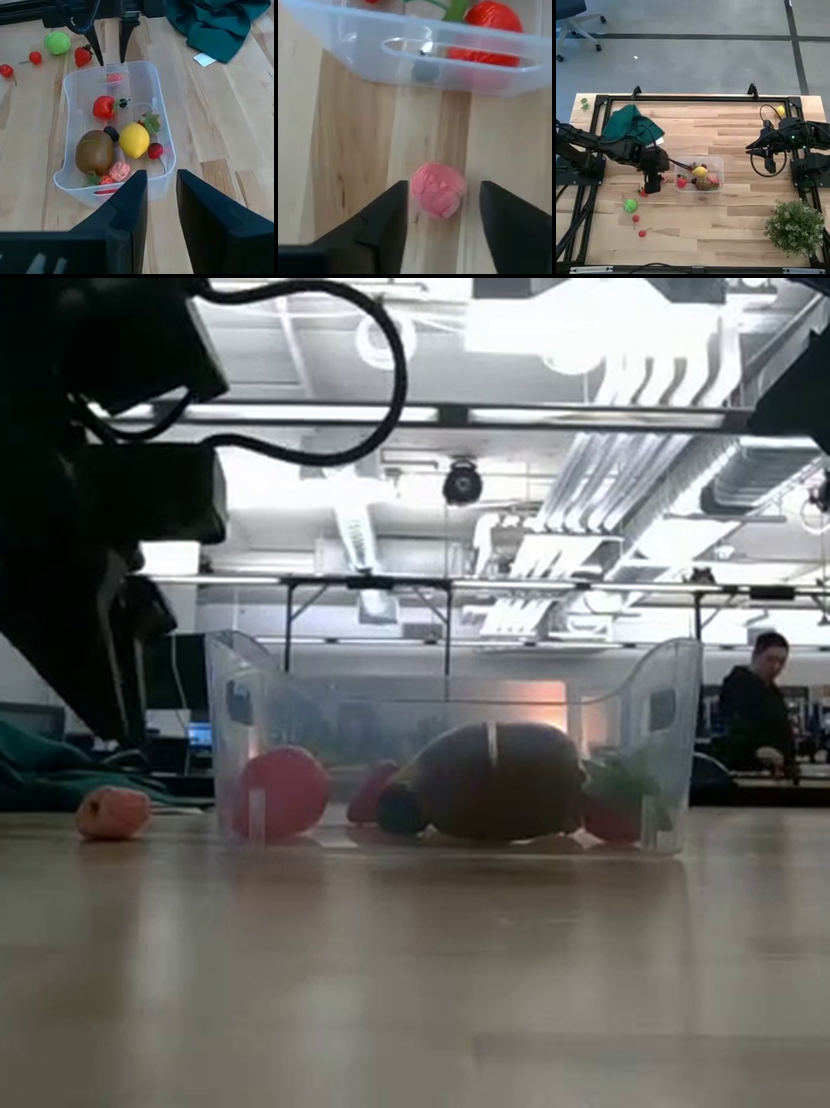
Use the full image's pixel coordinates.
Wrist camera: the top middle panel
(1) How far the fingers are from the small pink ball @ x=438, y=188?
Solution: 2.0 centimeters away.
